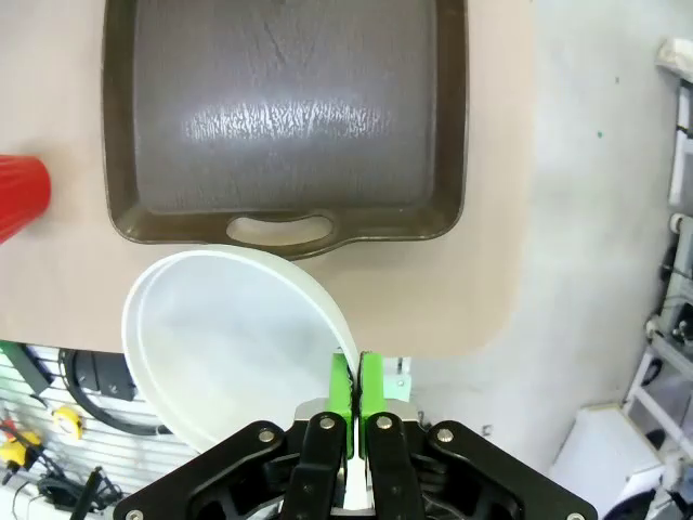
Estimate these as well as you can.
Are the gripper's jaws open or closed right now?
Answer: The gripper is closed, with its green fingertips pinching the rim of something white.
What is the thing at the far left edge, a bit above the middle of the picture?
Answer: It's a red cup, partly cut off by the edge of the picture.
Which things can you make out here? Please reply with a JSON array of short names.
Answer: ["brown tray", "white bowl", "red cup", "beige tabletop", "robot gripper", "black cable", "metal frame", "white box"]
Is pixel (454, 197) more remote from the camera than pixel (578, 59)? Return JSON.
Answer: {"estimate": false}
Estimate how far from the lens the grey-blue bowl near (227, 337) is. (in cm) Return JSON.
Answer: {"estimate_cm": 17.3}
What's the depth to the red cup near (18, 198)? (in cm) Return JSON.
Answer: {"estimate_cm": 24.6}
